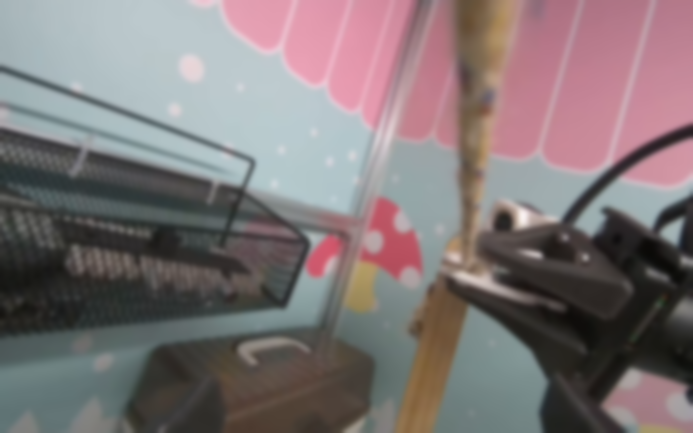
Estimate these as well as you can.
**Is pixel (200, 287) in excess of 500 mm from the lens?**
No

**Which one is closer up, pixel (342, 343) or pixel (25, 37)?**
pixel (25, 37)

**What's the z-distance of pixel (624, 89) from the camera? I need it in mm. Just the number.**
504

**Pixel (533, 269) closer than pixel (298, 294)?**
Yes

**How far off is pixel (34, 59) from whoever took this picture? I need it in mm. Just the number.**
343

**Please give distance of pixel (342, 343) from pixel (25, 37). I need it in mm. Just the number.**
565

